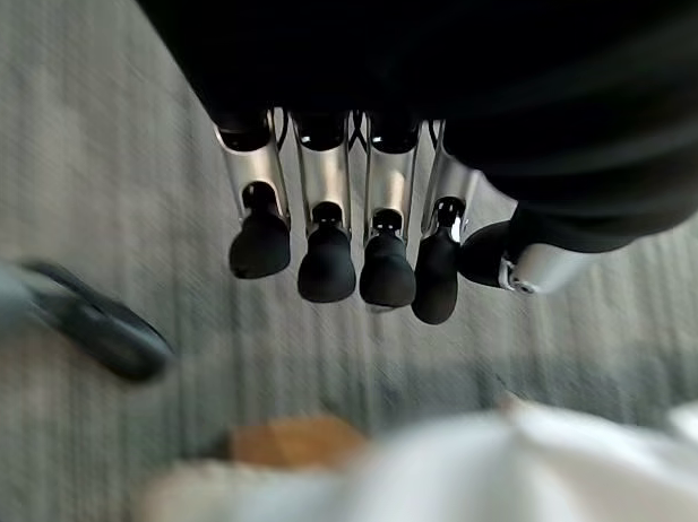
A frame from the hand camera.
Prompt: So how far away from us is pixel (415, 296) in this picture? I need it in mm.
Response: 132 mm

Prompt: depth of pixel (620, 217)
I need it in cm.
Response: 7 cm

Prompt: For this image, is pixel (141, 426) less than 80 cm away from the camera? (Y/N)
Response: Y

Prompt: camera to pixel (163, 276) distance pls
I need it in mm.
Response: 564 mm

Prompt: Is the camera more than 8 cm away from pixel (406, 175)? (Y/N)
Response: Y

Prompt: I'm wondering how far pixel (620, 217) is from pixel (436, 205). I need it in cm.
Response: 7 cm

